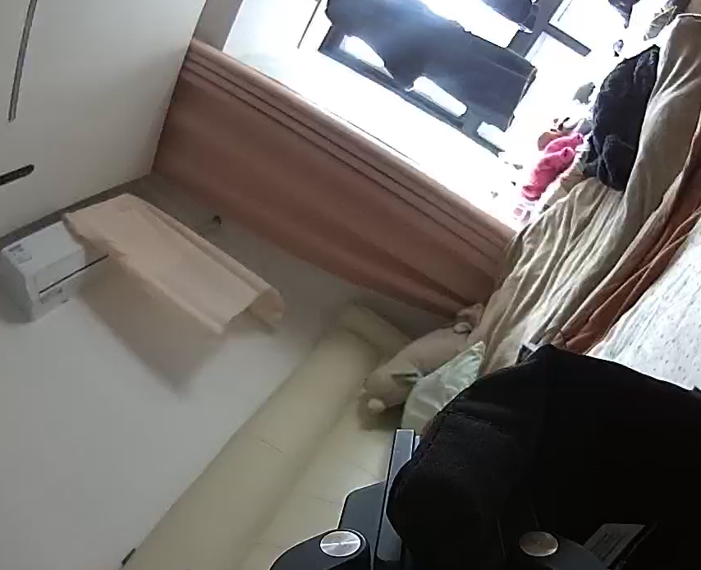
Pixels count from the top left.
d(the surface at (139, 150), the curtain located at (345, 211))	41.4 in
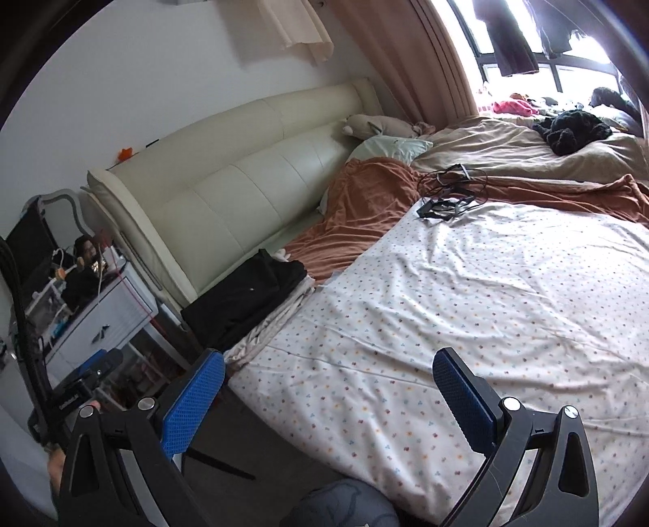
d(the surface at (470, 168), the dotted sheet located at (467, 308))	28.8 in
